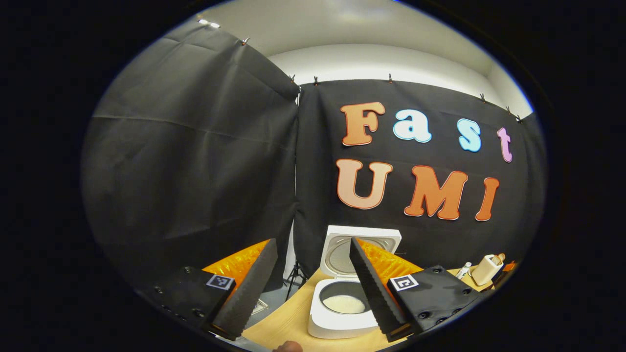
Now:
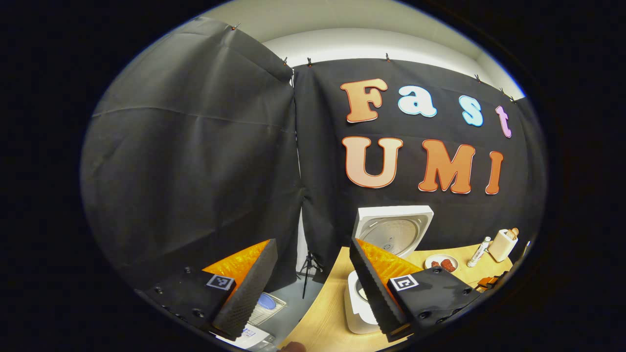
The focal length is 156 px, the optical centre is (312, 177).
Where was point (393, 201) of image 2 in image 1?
[378, 222]
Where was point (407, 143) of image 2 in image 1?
[397, 168]
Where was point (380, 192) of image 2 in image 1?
[367, 213]
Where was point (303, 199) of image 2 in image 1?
[296, 212]
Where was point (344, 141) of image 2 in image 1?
[338, 162]
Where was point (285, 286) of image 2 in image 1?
[270, 290]
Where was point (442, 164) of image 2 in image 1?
[430, 190]
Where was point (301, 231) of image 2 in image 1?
[291, 241]
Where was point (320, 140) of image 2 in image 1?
[317, 159]
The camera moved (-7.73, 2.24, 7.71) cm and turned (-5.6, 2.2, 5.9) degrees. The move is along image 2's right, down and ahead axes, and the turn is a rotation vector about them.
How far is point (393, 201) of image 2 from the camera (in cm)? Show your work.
Match in image 1: (378, 222)
Lens distortion: too large to triangulate
Depth ≈ 80.2 cm
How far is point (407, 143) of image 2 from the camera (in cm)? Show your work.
Match in image 1: (397, 168)
Lens distortion: too large to triangulate
Depth ≈ 71.4 cm
